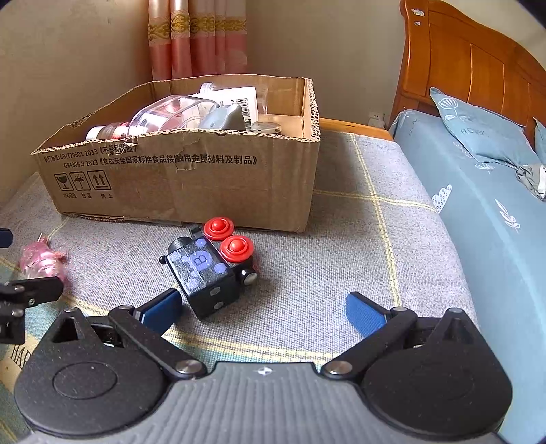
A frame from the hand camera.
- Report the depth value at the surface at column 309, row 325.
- 5.6 in
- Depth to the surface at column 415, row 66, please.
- 30.8 in
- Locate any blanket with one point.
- column 341, row 239
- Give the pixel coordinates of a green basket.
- no green basket visible
